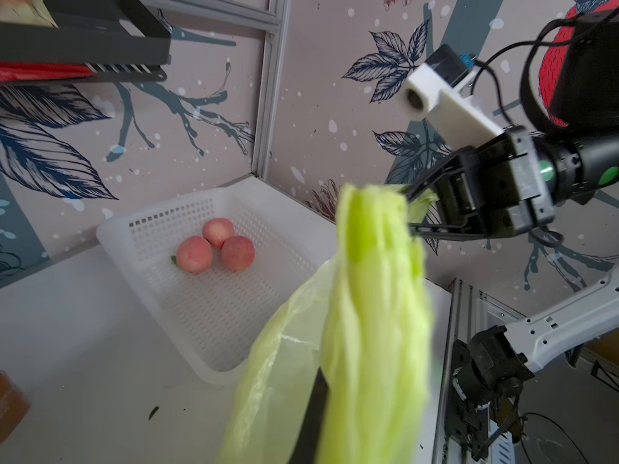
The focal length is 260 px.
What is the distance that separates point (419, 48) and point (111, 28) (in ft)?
1.887

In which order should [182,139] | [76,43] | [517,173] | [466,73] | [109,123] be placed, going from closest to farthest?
[517,173] < [466,73] < [76,43] < [109,123] < [182,139]

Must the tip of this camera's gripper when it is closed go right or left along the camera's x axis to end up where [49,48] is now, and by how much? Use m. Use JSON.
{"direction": "left", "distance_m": 0.270}

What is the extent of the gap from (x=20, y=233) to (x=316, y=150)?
65.9 cm

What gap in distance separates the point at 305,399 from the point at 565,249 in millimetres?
744

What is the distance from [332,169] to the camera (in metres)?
0.812

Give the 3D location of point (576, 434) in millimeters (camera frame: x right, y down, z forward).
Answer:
(515, 366, 471)

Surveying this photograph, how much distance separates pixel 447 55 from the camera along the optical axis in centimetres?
19.1

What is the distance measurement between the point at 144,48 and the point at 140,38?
13 millimetres

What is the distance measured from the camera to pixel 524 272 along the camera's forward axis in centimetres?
64.5

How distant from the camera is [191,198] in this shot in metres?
0.566

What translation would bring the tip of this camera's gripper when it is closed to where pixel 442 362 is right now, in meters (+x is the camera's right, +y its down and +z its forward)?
(0.272, 0.207, 0.433)

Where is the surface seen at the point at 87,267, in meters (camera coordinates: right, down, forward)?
(-0.407, 0.062, 0.514)

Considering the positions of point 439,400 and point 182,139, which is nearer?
point 439,400

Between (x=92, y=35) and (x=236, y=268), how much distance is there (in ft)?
1.250

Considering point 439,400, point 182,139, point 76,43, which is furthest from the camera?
point 182,139

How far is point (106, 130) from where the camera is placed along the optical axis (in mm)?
536

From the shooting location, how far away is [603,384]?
57.0 cm

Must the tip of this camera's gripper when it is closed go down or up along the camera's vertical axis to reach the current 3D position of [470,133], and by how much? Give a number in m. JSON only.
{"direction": "up", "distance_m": 0.123}

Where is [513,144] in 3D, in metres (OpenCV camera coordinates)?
(0.136, -0.055, 0.163)

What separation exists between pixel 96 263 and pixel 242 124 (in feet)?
1.714

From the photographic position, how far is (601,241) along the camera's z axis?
0.534m

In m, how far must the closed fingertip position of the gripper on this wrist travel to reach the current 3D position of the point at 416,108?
0.207

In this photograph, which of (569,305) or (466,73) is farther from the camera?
(569,305)

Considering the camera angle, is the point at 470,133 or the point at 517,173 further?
the point at 470,133

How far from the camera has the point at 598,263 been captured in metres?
0.552

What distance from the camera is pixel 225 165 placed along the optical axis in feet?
2.774
